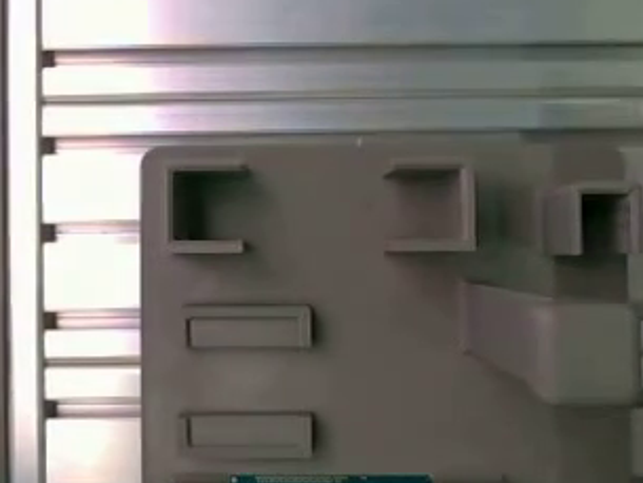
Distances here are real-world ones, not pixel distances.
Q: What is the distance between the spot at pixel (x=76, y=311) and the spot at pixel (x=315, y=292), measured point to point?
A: 10.9 cm
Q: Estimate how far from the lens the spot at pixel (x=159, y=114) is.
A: 37.6 cm
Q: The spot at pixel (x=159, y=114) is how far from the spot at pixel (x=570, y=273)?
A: 19.9 cm
